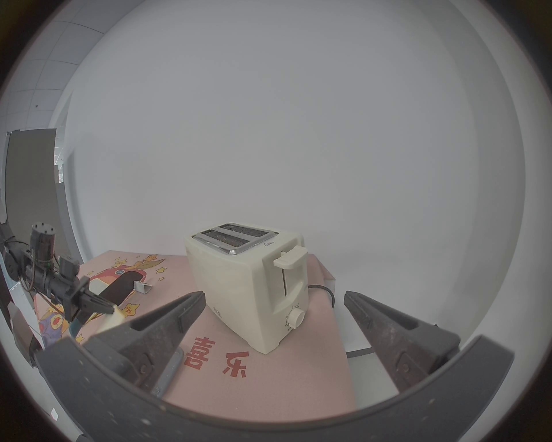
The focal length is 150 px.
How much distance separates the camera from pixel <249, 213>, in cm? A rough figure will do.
46 centimetres
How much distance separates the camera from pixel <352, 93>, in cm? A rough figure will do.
34 centimetres
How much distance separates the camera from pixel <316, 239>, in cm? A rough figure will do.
45 centimetres
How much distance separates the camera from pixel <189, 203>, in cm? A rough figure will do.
48 centimetres
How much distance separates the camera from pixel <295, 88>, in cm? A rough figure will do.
35 centimetres
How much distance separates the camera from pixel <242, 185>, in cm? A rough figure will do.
44 centimetres
